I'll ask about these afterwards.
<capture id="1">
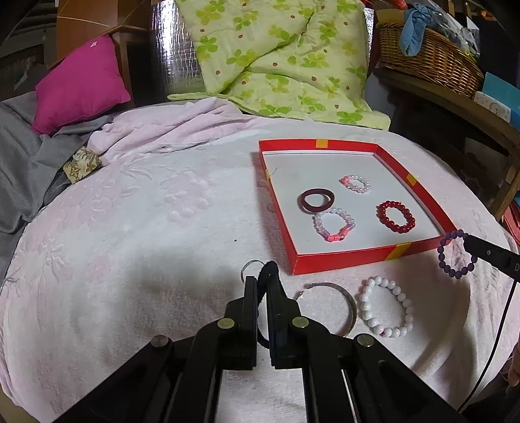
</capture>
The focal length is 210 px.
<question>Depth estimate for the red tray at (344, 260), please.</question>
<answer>19.2cm</answer>
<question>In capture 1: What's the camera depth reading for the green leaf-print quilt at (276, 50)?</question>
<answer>69.8cm</answer>
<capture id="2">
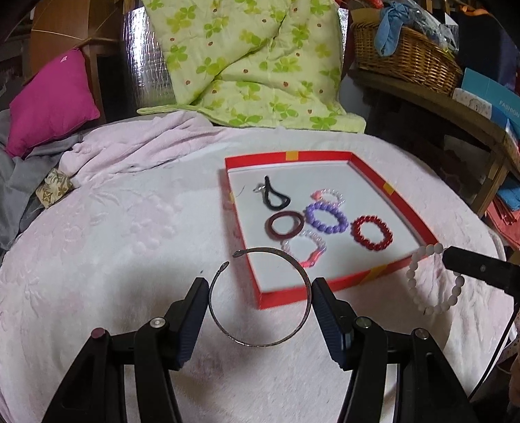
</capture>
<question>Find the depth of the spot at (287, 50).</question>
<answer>70.5cm</answer>
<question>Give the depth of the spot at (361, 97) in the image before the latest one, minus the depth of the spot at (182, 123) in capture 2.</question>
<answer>30.0cm</answer>
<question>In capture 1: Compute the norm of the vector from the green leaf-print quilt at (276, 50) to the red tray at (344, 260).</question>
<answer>89.0cm</answer>
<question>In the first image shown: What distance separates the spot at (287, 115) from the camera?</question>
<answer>62.8cm</answer>
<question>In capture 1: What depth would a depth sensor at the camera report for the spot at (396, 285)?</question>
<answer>18.4cm</answer>
